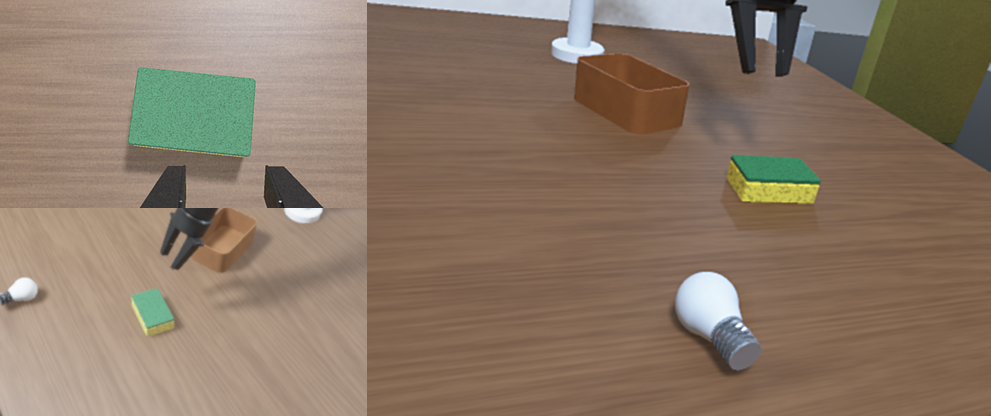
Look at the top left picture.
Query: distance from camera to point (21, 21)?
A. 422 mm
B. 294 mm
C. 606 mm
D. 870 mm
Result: B.
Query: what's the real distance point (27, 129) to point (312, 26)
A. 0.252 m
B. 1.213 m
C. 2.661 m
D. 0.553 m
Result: A.
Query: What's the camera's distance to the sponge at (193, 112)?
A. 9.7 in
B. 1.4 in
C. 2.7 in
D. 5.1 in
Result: A.
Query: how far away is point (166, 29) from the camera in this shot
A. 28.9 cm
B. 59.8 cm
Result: A.
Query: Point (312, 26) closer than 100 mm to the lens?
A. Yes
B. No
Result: B.
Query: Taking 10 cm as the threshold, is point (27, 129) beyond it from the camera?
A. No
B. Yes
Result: B.
